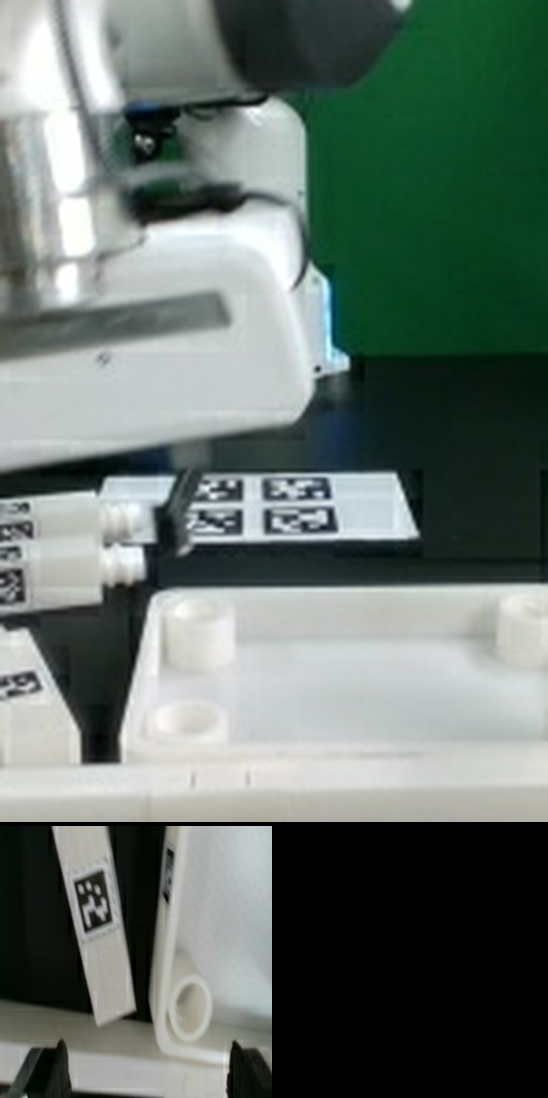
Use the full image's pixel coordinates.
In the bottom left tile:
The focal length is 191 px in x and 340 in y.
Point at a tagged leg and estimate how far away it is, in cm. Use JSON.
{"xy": [97, 929], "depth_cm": 13.0}
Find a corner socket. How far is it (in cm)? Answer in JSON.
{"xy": [188, 1008], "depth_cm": 16.7}
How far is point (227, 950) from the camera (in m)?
0.173
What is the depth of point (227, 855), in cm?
15.4
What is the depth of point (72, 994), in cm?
16.9
